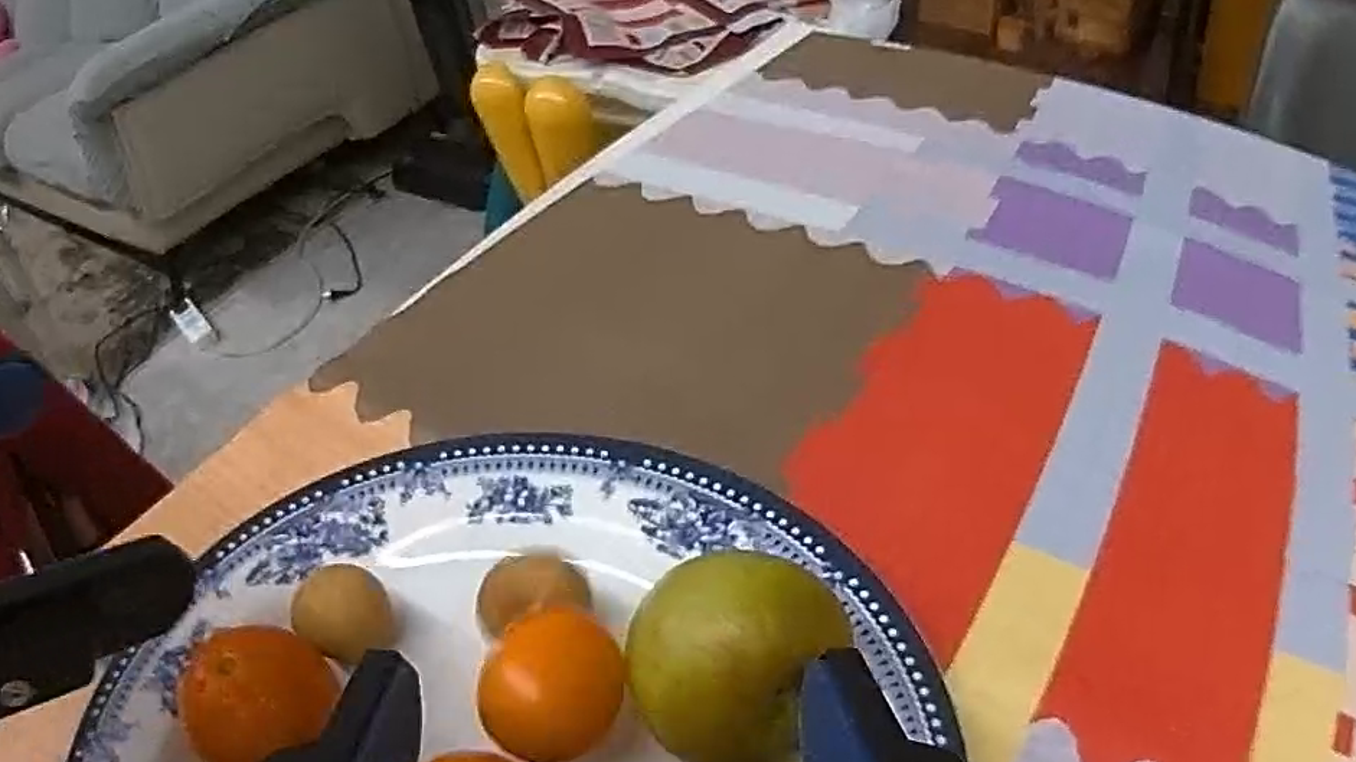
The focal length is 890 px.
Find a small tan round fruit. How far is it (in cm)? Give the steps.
Location: (536, 579)
Edges: (475, 606), (581, 573)
Size in the image = √((581 − 475)² + (606 − 573)²) = 111 px
Actual size ≈ 2.7 cm
Distance = focal length × actual size / size in the image = 890 × 2.7 / 111 = 21.6 cm
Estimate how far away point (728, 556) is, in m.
0.183
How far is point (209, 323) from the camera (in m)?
1.693
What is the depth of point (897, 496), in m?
0.249
